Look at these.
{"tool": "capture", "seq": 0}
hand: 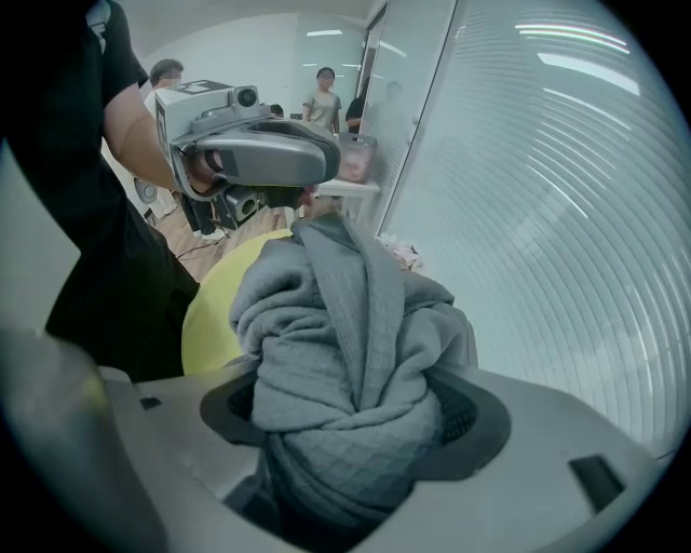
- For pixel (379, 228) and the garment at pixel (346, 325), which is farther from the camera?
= pixel (379, 228)
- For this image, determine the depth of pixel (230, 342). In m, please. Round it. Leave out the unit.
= 0.37
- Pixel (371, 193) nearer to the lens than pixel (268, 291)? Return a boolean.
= False
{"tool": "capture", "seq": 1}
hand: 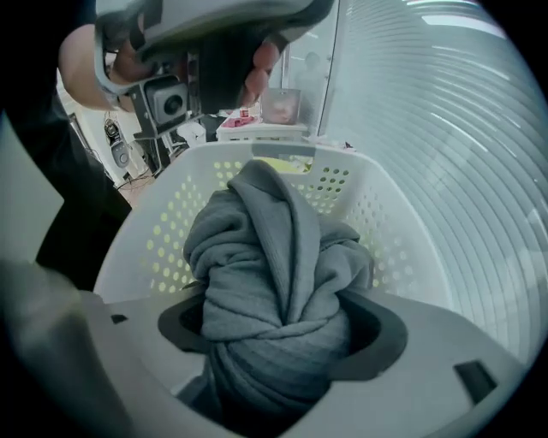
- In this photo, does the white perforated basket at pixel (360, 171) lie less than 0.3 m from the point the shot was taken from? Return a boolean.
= True
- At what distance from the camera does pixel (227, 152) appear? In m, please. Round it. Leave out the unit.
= 0.15
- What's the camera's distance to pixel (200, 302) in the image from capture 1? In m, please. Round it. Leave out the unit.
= 0.07
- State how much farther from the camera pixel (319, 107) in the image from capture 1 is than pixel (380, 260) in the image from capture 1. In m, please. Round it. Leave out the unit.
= 0.42
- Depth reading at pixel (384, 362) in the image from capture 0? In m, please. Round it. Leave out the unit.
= 0.07
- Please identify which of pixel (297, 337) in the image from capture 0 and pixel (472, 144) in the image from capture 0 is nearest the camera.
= pixel (297, 337) in the image from capture 0
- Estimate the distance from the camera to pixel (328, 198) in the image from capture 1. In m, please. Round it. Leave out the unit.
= 0.19
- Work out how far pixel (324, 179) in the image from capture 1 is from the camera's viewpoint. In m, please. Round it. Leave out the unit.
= 0.17
